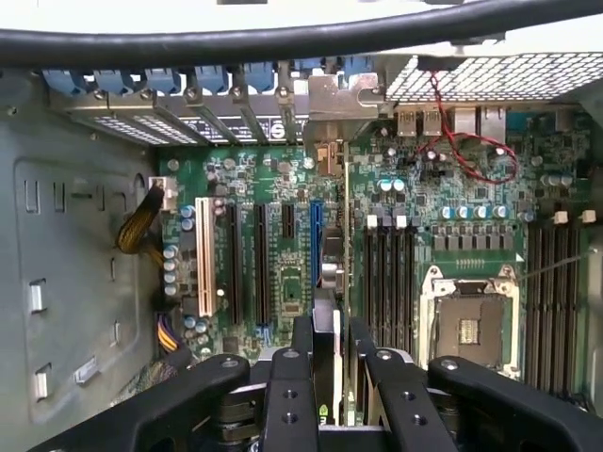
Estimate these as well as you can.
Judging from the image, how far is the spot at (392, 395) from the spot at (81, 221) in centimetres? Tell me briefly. Around 17.5 cm, point to point.
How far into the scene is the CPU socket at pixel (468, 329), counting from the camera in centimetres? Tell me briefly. Somewhere near 27.9 cm.
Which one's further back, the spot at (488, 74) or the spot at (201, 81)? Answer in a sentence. I'd go with the spot at (488, 74).
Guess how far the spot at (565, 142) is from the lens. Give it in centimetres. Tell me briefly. Around 27.3 cm.
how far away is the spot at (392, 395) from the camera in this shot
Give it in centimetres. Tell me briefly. About 8.6 cm.
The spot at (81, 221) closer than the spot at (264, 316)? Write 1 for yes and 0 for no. 1
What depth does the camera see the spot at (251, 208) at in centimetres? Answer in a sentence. The camera is 27.6 cm from the spot at (251, 208).
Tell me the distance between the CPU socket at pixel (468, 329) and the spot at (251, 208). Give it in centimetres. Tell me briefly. Around 18.8 cm, point to point.
